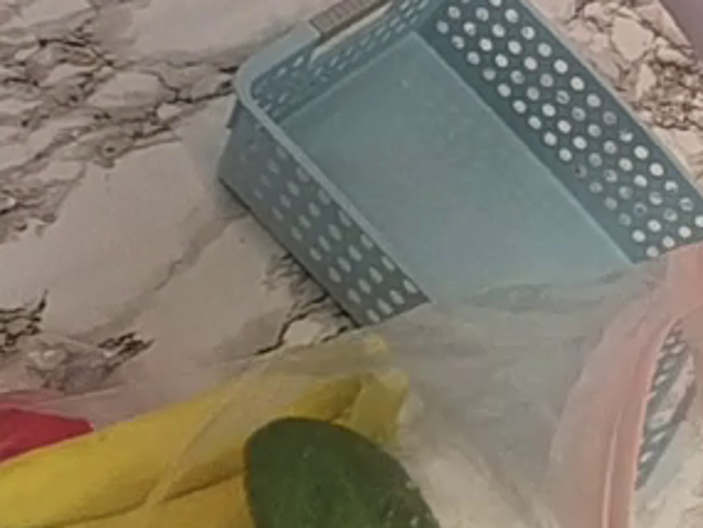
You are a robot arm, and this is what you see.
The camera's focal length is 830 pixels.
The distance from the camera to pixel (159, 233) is 17 in.
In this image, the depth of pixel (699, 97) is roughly 26 in.
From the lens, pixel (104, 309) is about 16 in away.
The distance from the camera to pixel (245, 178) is 17 in.
